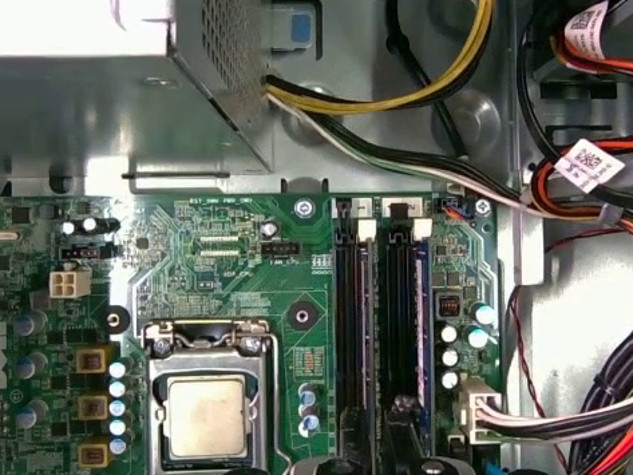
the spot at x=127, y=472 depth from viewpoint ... 0.22 m
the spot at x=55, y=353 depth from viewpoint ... 0.22 m
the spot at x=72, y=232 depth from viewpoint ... 0.21 m
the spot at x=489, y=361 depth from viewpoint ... 0.21 m
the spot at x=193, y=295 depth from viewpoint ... 0.22 m
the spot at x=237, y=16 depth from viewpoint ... 0.13 m
